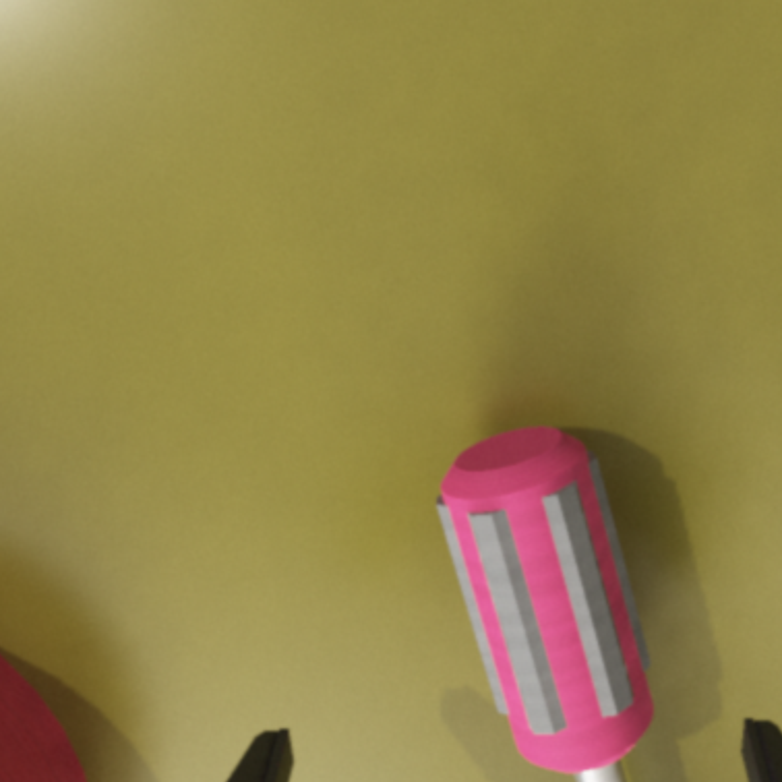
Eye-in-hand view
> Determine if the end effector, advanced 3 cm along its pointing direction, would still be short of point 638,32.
Yes.
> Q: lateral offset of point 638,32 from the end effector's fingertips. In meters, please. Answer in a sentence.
The arm's lateral step to align the jaws with point 638,32 is 0.019 m to the right.
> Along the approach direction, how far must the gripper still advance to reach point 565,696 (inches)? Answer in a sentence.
Counting only the direction the gripper points, point 565,696 is ahead of the jaw tips by 0.2 in.
